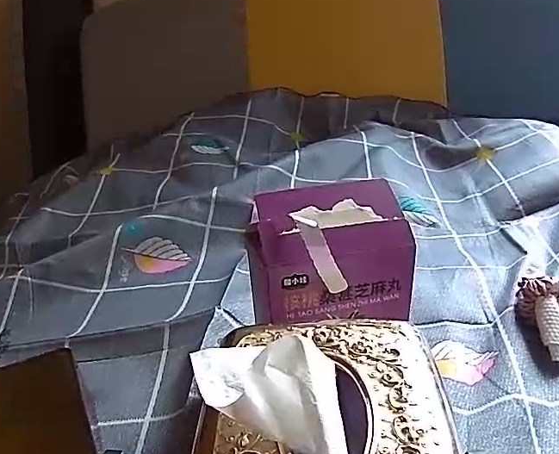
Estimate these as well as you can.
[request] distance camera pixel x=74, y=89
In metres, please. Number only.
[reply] 1.153
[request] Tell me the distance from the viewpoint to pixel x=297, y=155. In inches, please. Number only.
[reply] 29.3
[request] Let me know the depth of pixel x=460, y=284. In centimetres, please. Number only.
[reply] 50.7
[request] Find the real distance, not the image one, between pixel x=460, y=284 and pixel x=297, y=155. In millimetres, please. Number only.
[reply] 323
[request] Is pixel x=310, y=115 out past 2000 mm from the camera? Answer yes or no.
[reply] No.
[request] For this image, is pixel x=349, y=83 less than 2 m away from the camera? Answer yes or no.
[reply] Yes.
